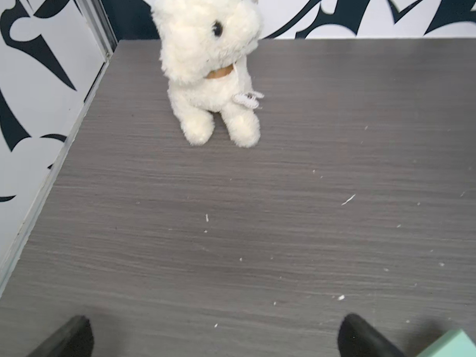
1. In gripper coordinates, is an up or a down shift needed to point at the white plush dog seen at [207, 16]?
up
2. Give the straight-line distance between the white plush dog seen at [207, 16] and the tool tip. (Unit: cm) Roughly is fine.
25
